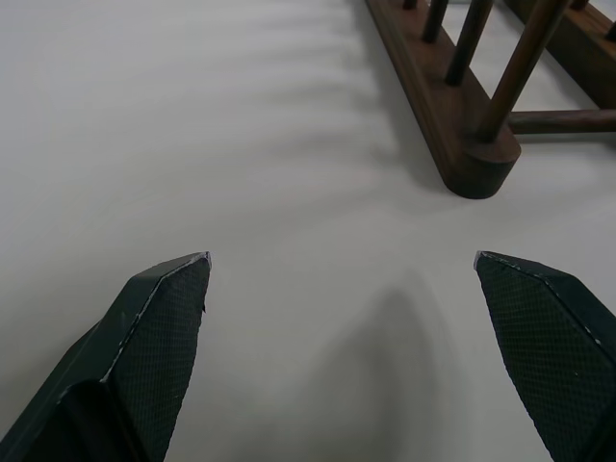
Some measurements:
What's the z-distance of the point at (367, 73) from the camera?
21.4 cm

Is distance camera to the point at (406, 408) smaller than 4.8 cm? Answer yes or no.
No

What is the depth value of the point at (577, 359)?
6.4 cm

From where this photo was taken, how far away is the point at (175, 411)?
7.6 cm

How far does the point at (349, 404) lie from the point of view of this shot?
10.3 cm

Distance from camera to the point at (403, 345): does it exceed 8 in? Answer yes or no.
No

